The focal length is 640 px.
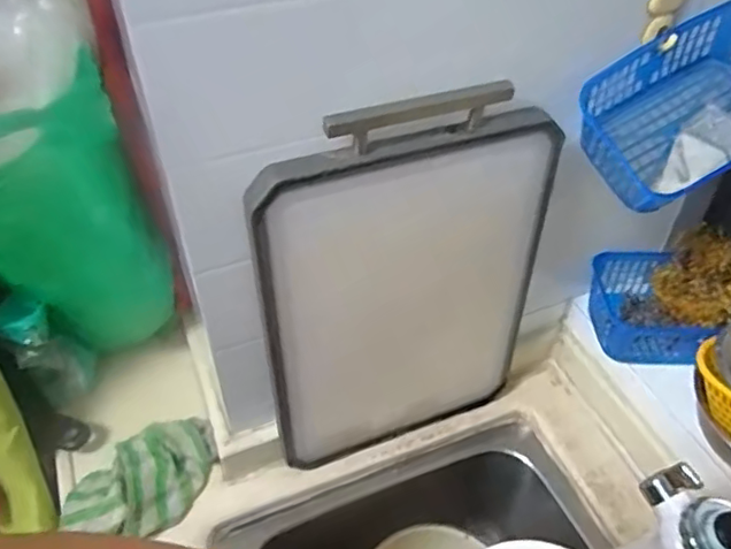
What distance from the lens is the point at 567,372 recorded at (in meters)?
0.776

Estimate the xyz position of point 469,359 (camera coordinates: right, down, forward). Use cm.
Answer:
(10.8, 8.8, 66.5)

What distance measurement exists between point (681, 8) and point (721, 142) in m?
0.119

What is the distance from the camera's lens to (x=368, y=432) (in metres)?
0.700

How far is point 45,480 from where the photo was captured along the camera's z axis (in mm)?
674

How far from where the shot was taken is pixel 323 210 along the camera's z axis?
0.486 meters

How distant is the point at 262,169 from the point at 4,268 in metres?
0.281

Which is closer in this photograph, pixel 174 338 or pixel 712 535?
pixel 712 535

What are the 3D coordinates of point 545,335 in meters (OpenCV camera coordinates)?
(0.219, 0.074, 0.781)

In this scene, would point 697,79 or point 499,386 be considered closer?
point 697,79

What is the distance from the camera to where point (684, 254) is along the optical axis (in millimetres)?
710

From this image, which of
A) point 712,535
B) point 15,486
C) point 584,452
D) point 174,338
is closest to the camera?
point 712,535

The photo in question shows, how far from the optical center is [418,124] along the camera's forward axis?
0.490 meters

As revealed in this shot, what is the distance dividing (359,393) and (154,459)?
0.750 feet

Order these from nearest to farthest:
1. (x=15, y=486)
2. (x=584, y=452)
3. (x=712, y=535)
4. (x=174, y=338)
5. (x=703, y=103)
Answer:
(x=712, y=535), (x=703, y=103), (x=15, y=486), (x=584, y=452), (x=174, y=338)

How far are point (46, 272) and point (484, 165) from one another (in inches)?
16.04

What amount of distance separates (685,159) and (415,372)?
0.313 meters

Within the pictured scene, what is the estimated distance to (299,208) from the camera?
47.6cm

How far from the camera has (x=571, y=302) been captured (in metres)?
0.766

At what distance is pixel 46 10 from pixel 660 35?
505 millimetres

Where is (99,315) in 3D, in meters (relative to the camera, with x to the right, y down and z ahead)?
(-0.276, 0.043, 0.666)

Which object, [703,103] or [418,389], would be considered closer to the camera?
[703,103]

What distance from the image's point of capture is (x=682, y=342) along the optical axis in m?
0.658
